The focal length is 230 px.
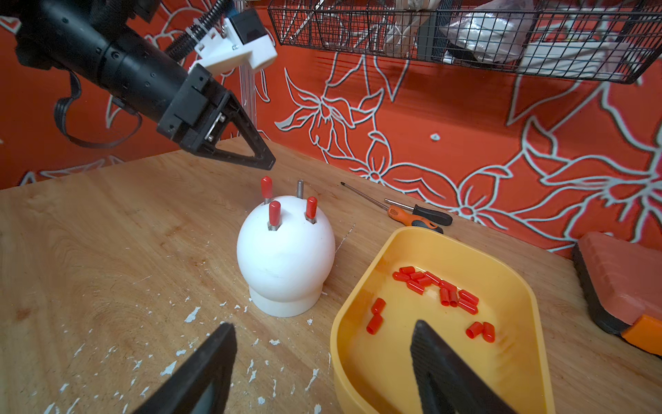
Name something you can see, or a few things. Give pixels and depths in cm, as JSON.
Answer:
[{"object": "yellow plastic tray", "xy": [508, 282], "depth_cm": 28.9}]

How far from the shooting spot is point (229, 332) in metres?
0.089

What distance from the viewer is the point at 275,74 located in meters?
0.738

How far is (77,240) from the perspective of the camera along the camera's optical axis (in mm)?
349

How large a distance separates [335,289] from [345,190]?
286 millimetres

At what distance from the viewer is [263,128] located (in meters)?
0.854

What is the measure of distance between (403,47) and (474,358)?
1.405 feet

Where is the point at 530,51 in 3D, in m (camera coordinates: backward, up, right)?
(-0.309, 0.186, 0.277)

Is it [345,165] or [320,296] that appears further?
[345,165]

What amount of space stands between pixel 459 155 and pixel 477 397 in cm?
53.8

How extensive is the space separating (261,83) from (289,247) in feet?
2.334

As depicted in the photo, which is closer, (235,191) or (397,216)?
(397,216)

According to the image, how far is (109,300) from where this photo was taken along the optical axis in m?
0.278

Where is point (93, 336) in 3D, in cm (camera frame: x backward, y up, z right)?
(-24.3, -13.2, -24.2)

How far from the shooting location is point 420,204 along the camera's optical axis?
21.99 inches

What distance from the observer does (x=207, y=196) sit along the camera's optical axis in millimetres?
486

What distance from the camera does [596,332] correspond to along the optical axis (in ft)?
1.012

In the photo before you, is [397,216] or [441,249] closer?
[441,249]
